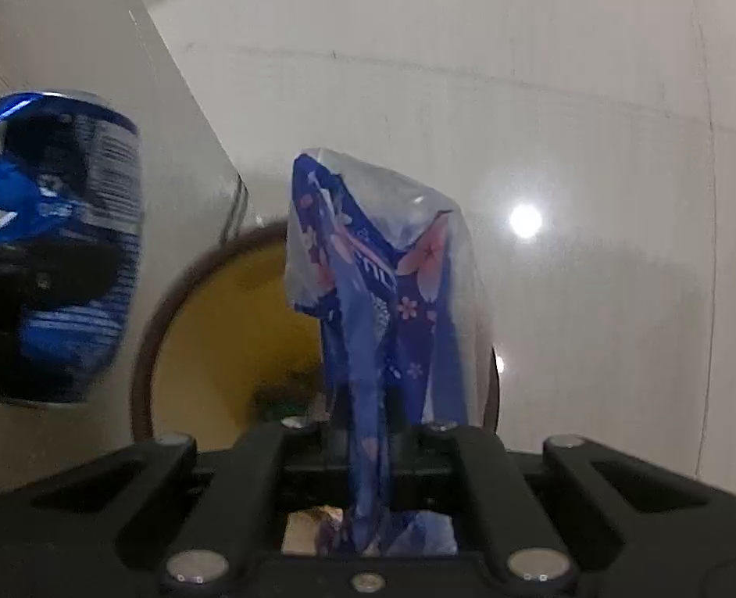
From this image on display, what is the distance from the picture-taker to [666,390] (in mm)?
581

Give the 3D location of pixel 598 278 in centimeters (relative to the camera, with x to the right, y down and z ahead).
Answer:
(26.4, -2.1, 63.4)

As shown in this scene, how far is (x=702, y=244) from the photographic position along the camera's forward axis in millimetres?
628

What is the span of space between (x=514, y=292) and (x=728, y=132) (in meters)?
0.400

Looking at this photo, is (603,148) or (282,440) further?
(603,148)

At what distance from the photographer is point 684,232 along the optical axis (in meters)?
0.637

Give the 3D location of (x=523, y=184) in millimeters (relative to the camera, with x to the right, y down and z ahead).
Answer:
(189, -139, 685)

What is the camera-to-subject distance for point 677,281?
619 millimetres

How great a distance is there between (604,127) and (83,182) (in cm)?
67.6

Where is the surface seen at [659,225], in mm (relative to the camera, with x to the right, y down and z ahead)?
(355, -85, 643)

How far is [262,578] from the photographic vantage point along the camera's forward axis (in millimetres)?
57

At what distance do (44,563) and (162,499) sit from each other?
2.3cm

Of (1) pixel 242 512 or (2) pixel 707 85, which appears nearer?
(1) pixel 242 512

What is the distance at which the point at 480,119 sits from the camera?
2.368ft

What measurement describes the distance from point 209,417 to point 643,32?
0.789 metres

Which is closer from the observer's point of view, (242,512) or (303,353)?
(242,512)

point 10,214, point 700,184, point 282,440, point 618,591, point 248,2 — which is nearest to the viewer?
point 618,591

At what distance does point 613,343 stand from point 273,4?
0.718 meters

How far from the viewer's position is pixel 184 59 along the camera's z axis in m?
0.830

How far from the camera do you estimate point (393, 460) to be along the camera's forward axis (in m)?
0.097

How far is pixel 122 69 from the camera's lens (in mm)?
416

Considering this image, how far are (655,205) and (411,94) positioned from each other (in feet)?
1.155

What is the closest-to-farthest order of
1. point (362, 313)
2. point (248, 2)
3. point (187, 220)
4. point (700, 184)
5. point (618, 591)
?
point (618, 591), point (362, 313), point (187, 220), point (700, 184), point (248, 2)
